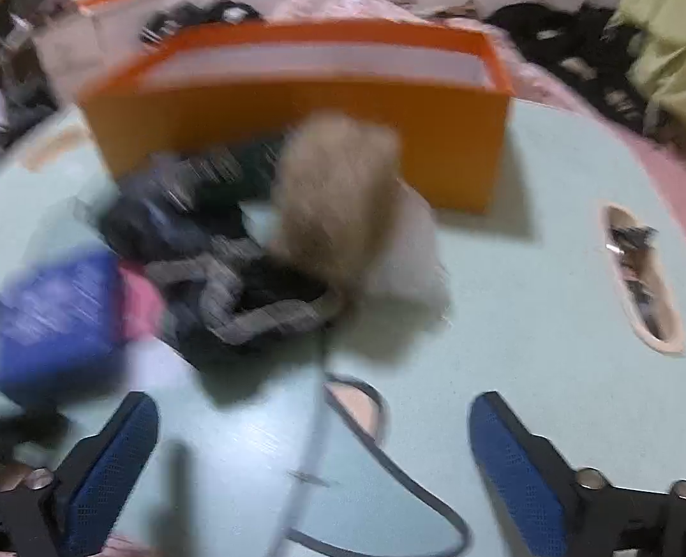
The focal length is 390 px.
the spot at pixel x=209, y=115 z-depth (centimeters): 18.2
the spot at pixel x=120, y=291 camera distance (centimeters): 16.1
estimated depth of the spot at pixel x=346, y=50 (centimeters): 25.7
